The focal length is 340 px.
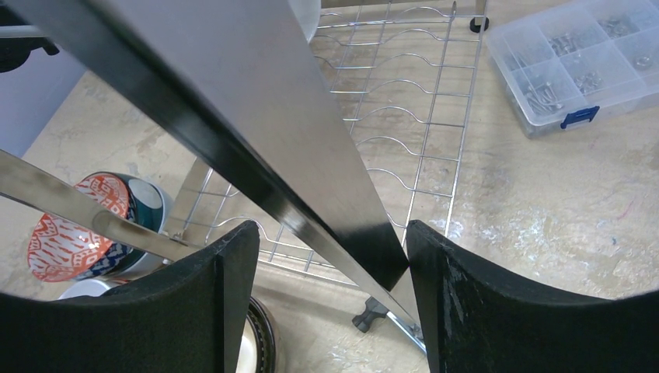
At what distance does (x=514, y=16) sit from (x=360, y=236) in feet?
1.510

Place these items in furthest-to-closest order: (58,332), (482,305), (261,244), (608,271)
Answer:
1. (261,244)
2. (608,271)
3. (482,305)
4. (58,332)

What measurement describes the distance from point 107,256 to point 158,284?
30.4 centimetres

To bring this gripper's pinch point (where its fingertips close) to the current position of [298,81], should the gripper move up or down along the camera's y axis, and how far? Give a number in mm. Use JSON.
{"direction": "up", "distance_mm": 40}

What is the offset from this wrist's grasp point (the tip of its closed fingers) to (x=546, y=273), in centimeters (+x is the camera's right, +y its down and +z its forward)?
(19.1, 5.8, 15.2)

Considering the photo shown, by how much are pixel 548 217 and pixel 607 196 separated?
0.056 meters

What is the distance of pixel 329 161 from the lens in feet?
0.284

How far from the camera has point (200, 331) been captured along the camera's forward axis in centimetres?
8.6

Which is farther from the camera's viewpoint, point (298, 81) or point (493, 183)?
point (493, 183)

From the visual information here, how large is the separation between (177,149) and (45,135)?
0.336 meters

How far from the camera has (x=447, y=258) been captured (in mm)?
99

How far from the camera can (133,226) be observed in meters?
0.294

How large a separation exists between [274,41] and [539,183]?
346 mm

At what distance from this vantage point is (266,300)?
0.368 meters

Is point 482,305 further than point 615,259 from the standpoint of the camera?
No

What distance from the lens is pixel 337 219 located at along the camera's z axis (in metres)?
0.092

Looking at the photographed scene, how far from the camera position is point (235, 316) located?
0.375ft

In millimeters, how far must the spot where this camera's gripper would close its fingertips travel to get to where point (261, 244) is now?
269

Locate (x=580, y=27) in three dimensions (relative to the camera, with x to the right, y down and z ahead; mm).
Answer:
(257, -173, 351)

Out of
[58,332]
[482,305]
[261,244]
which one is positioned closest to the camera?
[58,332]

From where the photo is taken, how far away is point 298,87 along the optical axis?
0.074 m

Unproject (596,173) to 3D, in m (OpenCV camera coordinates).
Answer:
(0.253, -0.018, 0.324)

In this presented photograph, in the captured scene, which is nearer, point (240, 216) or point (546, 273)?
point (546, 273)

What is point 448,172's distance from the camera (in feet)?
1.211

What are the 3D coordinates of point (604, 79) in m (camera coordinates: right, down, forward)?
(0.258, -0.108, 0.319)

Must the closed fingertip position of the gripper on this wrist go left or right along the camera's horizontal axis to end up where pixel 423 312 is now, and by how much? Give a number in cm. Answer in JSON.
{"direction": "right", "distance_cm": 3.4}

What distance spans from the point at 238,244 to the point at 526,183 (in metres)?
0.318
